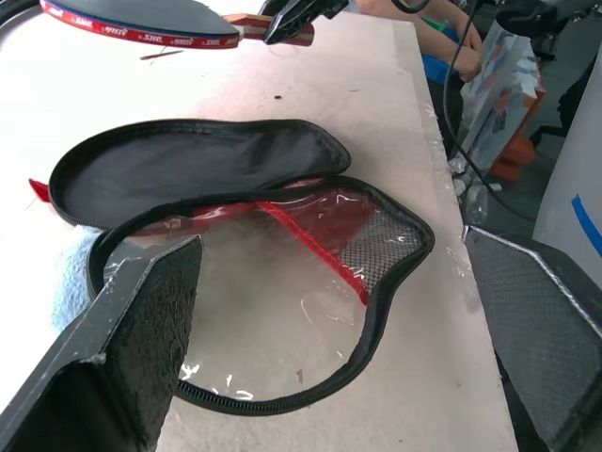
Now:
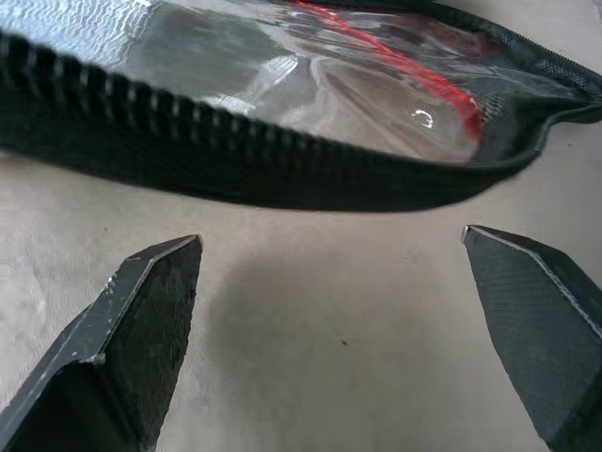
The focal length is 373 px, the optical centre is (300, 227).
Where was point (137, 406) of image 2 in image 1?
on the gripper
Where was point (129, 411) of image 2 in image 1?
on the gripper
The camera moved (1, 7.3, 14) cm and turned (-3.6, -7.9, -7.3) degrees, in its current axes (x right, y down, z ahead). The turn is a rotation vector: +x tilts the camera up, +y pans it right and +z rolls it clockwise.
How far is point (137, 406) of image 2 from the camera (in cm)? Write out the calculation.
In image 1: it moves with the camera, so can't triangulate
Depth ≈ 6.4 cm
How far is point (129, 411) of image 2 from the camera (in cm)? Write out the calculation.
In image 1: it moves with the camera, so can't triangulate
Depth ≈ 6.2 cm
